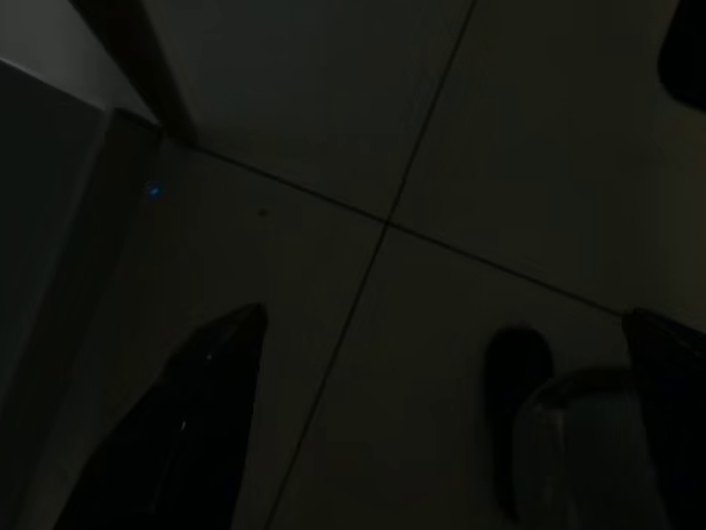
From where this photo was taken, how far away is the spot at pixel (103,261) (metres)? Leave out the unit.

0.672

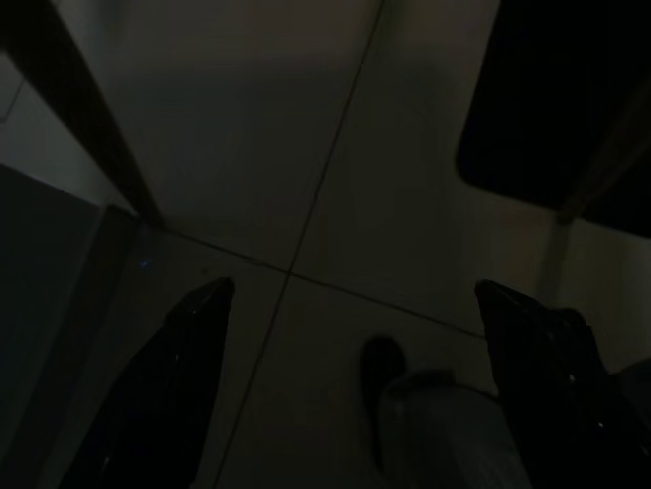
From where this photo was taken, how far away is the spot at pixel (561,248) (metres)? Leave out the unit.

0.651

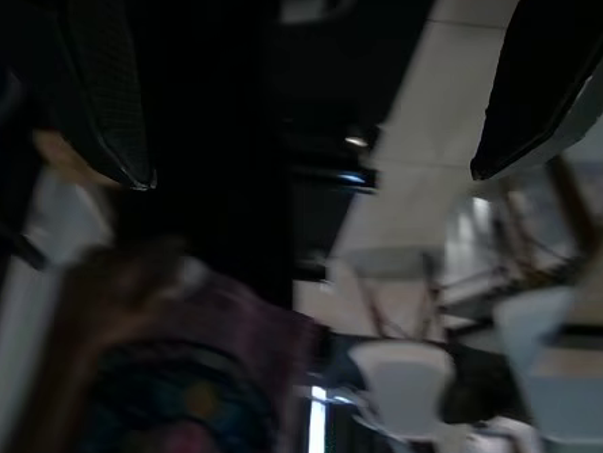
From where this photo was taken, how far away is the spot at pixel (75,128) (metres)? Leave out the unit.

0.079

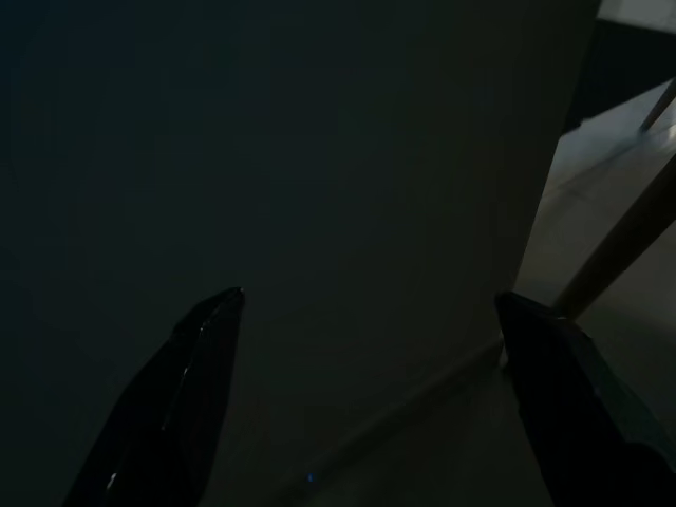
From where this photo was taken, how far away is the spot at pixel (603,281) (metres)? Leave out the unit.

0.632

